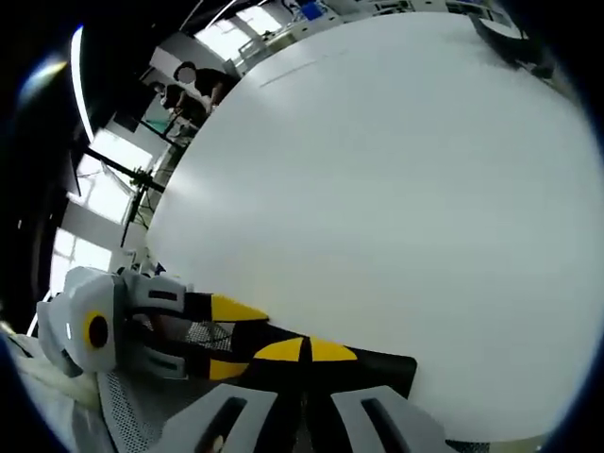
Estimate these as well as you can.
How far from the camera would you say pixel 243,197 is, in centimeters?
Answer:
~26.0 cm
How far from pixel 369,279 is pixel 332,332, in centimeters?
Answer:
~4.7 cm
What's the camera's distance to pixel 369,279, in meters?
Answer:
~0.134 m
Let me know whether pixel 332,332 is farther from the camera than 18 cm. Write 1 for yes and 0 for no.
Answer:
0
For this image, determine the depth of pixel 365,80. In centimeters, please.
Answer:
~21.2 cm
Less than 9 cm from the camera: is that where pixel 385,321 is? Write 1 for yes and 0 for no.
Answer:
0
